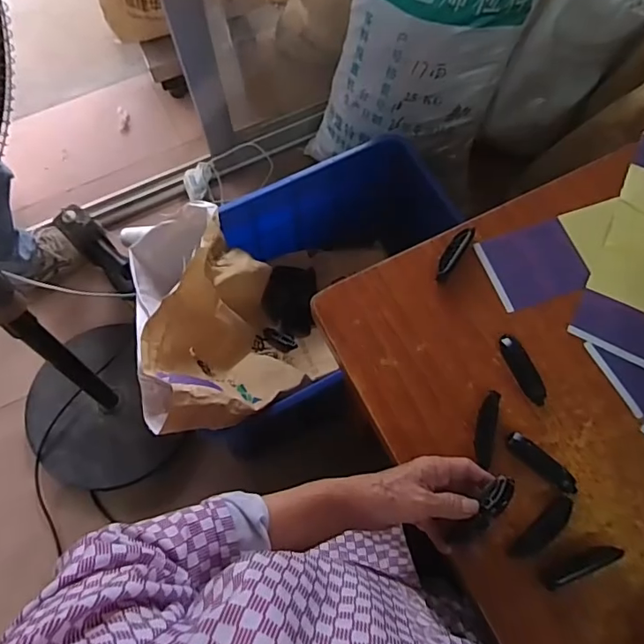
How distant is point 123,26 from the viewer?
1320mm

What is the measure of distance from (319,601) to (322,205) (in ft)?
2.873

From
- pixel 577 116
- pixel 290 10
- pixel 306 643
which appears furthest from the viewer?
pixel 290 10

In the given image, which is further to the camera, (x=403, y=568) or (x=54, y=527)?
(x=54, y=527)

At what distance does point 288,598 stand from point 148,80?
1451 mm

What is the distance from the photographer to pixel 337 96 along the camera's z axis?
1150mm

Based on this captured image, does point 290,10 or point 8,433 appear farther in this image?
point 290,10

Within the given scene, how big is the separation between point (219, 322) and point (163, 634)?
25.65 inches

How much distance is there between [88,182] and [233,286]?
29.00 inches

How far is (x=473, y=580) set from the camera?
48.0 centimetres

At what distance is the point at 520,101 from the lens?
1152 millimetres

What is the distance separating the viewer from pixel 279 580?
0.986 feet

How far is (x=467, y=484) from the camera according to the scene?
493 millimetres

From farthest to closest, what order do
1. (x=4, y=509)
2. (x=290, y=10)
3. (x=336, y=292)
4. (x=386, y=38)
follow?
(x=290, y=10), (x=4, y=509), (x=386, y=38), (x=336, y=292)

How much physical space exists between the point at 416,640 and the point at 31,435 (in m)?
1.000

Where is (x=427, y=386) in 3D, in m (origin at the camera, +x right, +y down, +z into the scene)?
(0.114, 0.070, 0.562)

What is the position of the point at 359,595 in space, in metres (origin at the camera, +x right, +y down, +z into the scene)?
(0.025, 0.181, 0.346)

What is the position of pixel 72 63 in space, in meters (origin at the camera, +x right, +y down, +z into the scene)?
(-0.715, -0.740, 1.480)

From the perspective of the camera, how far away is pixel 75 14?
1574 millimetres

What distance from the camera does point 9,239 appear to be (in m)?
1.035

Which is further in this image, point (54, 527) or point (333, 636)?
point (54, 527)

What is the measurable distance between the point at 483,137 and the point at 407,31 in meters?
0.344

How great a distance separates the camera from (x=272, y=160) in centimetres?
131.1
